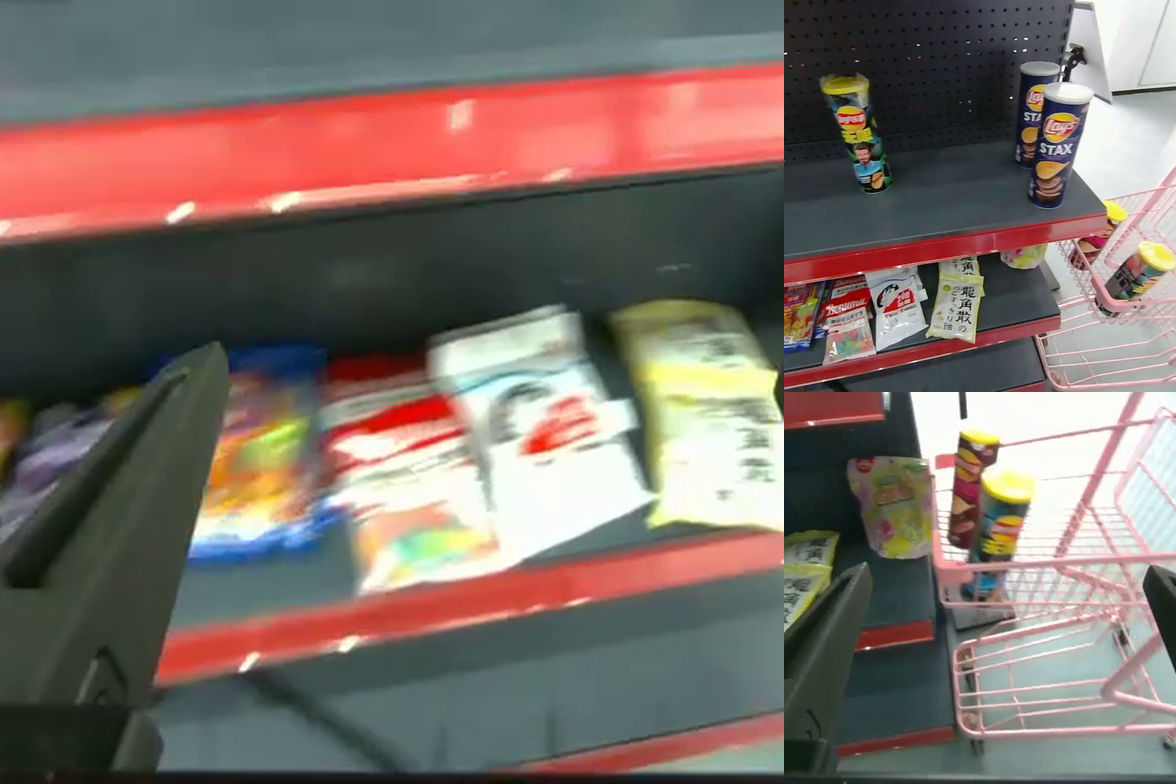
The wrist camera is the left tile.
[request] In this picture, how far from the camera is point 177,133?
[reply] 11.5 inches
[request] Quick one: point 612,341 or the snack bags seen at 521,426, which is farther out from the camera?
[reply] Point 612,341
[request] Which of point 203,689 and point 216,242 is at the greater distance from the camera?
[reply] Point 203,689
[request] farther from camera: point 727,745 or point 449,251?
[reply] Point 727,745
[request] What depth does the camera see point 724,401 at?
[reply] 26.6 inches
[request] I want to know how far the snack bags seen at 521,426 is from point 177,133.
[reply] 16.9 inches
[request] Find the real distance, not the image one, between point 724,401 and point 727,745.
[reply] 20.6 inches
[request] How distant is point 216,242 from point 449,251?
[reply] 8.8 inches
